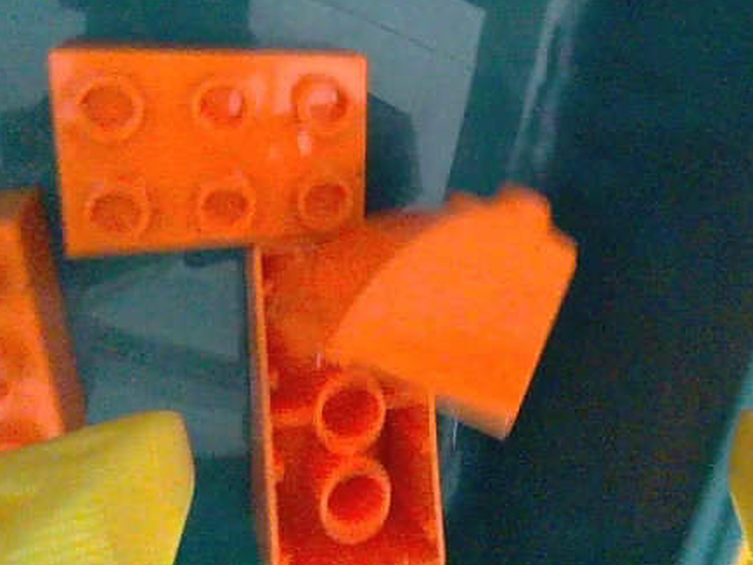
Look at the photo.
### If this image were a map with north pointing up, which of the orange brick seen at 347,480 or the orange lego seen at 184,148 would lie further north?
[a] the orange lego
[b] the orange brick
a

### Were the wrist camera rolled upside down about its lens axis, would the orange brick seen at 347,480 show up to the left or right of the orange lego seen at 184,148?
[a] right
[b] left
b

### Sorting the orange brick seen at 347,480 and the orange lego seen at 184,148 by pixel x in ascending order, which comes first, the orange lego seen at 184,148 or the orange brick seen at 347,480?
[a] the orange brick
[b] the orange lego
b

